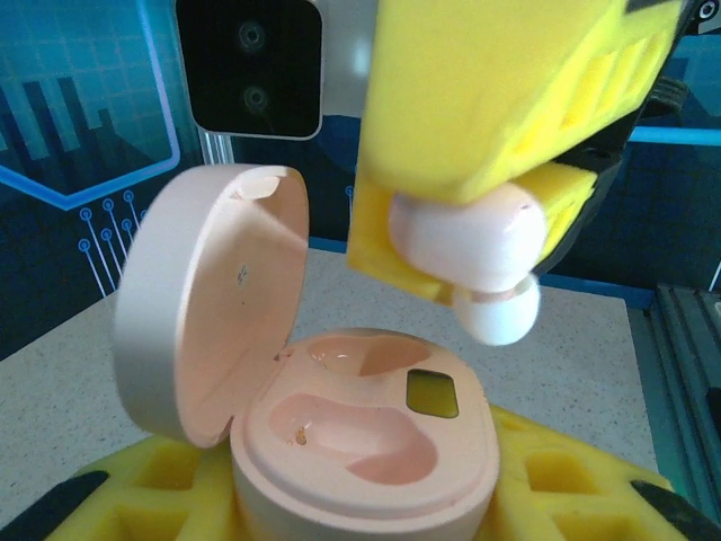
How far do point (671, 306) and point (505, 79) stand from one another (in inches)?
25.47

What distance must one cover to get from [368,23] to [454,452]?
0.385 ft

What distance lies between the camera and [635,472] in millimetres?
61

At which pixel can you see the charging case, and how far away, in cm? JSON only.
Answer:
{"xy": [361, 457], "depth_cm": 5.9}

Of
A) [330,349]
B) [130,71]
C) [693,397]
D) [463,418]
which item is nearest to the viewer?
[463,418]

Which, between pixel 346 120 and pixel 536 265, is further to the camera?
pixel 346 120

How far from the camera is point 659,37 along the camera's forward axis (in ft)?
0.234

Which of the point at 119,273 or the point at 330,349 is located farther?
the point at 119,273

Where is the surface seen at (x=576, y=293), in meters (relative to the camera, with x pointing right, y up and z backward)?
(0.299, -0.033, -0.604)

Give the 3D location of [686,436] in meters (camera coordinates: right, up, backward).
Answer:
(0.305, -0.156, -0.406)

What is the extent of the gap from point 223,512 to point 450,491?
2.8cm

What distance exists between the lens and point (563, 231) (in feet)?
0.316

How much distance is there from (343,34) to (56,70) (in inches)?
22.75

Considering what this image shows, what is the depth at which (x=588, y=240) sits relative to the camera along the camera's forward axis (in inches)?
24.57

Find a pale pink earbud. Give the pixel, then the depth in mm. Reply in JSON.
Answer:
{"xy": [468, 242], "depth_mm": 53}

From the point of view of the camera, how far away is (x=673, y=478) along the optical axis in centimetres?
37.0

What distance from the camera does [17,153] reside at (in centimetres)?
51.1

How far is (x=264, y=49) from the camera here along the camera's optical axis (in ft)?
0.417

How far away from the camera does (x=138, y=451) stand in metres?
0.066
